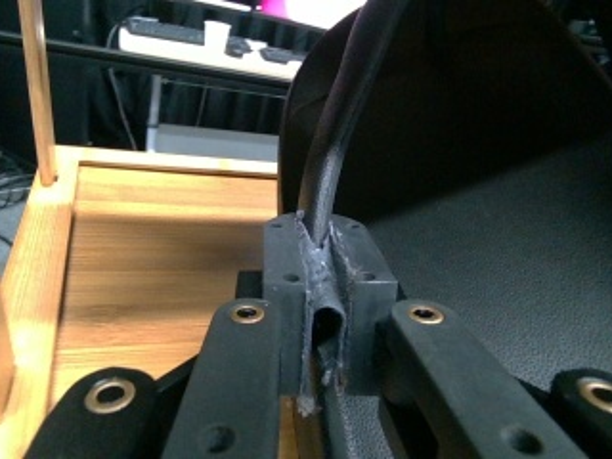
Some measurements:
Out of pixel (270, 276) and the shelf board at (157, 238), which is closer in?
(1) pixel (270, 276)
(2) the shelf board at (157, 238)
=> 1
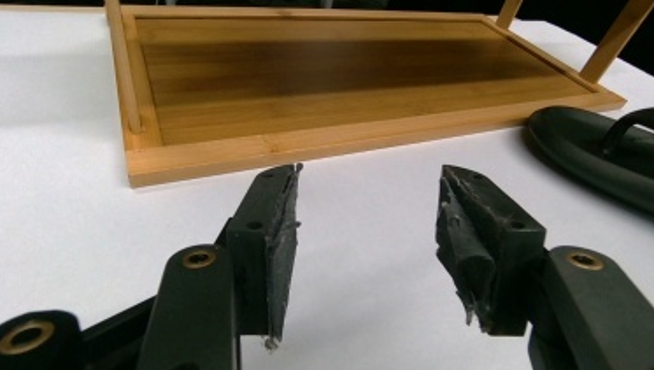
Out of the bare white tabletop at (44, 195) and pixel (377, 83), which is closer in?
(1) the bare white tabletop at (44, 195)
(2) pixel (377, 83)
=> 1
